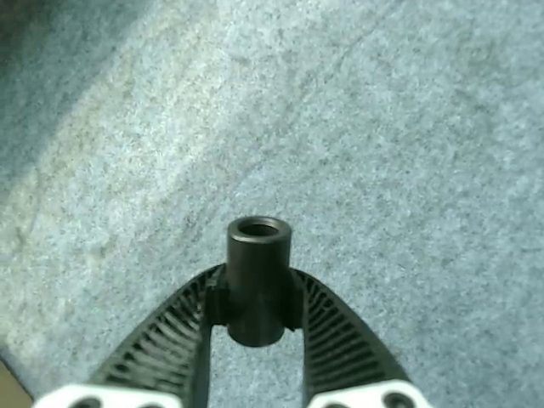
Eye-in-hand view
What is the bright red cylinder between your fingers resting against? The cylinder is black, not red.
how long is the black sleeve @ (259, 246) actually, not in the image 39 mm
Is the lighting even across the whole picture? No, there is a brighter patch towards the left and a dark shadow in the top left corner.
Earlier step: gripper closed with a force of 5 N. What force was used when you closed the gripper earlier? The gripper was closed with a force of 5 N.
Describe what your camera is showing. A gripper with black ridged fingers is holding a dark hollow cylinder above a mottled grey-blue surface.
